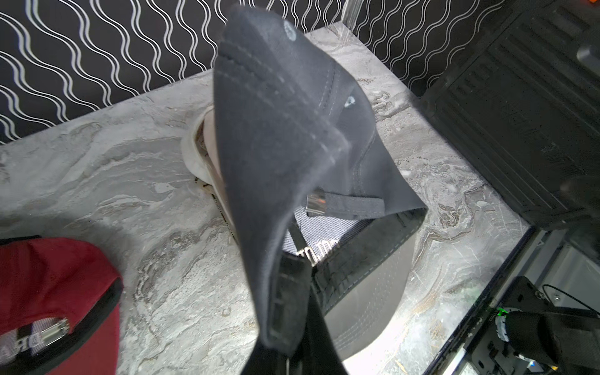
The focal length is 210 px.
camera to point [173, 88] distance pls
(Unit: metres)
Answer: About 0.474 metres.
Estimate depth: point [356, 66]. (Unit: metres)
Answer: Maybe 0.587 metres.
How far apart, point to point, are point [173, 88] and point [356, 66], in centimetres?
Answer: It comes to 47.2 centimetres.
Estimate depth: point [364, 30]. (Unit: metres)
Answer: About 0.684 metres from the camera.
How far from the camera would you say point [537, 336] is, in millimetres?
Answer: I'd estimate 310 millimetres.
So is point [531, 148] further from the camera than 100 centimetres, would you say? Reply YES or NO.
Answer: NO
